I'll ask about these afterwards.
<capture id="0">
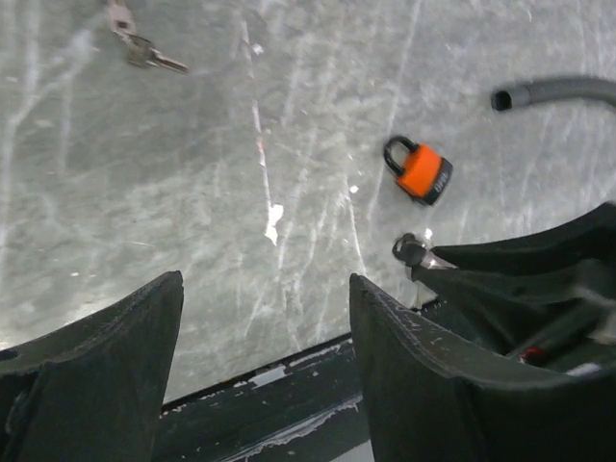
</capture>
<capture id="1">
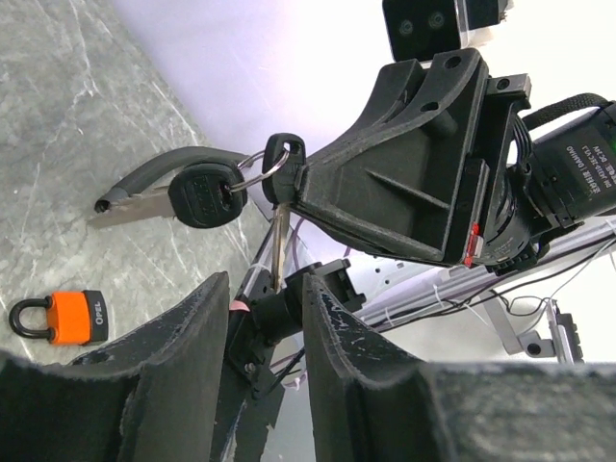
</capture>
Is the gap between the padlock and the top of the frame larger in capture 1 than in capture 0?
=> Yes
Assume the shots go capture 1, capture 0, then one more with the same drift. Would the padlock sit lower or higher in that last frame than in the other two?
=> Higher
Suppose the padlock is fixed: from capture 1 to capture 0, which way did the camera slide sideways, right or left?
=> Left
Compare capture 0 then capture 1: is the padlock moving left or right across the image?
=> Left
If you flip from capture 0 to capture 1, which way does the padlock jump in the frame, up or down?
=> Down
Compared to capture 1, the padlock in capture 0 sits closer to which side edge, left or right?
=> Right
